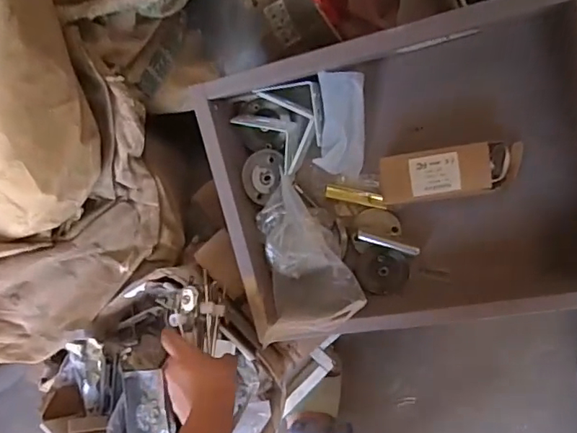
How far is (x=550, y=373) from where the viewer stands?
1028mm

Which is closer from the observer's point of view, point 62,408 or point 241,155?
point 241,155

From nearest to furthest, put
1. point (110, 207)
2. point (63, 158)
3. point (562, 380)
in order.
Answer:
point (63, 158)
point (110, 207)
point (562, 380)

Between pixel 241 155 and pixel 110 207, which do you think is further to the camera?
pixel 110 207

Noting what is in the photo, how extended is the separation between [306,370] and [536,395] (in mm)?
551

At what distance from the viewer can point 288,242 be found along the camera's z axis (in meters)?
0.598

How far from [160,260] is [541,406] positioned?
2.752ft

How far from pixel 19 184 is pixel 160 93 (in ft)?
0.796

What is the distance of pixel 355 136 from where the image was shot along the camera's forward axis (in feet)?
1.890

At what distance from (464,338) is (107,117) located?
0.819 meters

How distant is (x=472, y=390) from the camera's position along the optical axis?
1074 millimetres

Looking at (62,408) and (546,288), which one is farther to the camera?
(62,408)

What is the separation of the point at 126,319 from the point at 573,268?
55.2 cm

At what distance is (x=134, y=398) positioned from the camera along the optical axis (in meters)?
0.675

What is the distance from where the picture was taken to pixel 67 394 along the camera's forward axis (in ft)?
2.312

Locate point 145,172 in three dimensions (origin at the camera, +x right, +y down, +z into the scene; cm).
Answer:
(-18.7, -5.5, 70.8)

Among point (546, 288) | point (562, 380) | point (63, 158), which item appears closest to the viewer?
point (546, 288)

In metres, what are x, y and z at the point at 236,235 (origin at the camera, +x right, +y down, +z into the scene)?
(-0.057, 0.023, 0.592)

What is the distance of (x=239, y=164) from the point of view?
61.2 cm

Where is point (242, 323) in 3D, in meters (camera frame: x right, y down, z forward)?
(-0.060, 0.144, 0.685)

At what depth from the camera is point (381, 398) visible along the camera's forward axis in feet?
3.487

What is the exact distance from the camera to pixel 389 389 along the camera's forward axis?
1068 mm

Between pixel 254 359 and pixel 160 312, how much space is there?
142 mm
